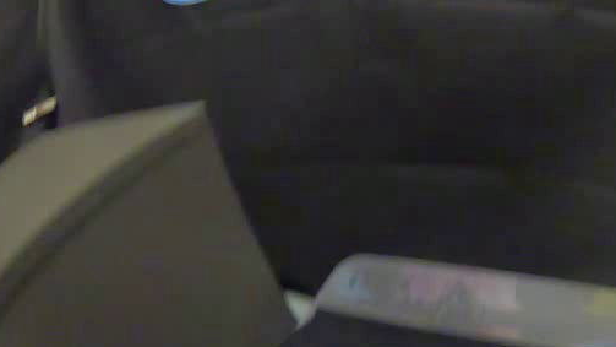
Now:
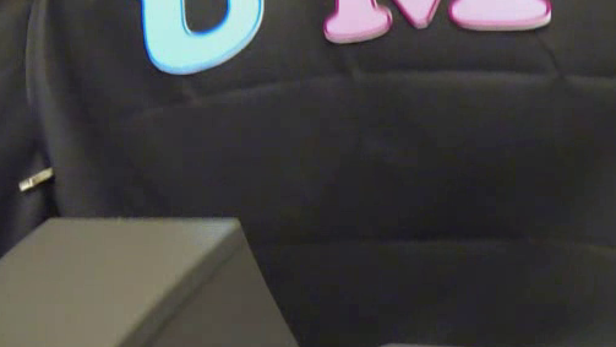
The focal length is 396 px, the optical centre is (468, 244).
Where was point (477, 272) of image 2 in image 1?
[470, 204]
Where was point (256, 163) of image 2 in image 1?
[255, 87]
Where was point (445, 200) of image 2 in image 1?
[441, 126]
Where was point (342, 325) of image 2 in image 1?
[324, 253]
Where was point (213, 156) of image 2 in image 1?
[214, 81]
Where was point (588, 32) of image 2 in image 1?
out of view
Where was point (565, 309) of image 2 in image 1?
[558, 251]
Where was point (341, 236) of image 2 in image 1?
[334, 160]
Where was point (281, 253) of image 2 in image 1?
[274, 177]
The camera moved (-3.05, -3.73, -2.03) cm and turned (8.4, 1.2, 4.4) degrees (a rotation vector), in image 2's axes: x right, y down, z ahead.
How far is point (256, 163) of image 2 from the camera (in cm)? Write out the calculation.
In image 1: (255, 87)
Lens distortion: too large to triangulate
Depth by eye ≈ 62.8 cm
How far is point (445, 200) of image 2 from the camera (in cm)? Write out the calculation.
In image 1: (441, 126)
Lens distortion: too large to triangulate
Depth by eye ≈ 65.4 cm
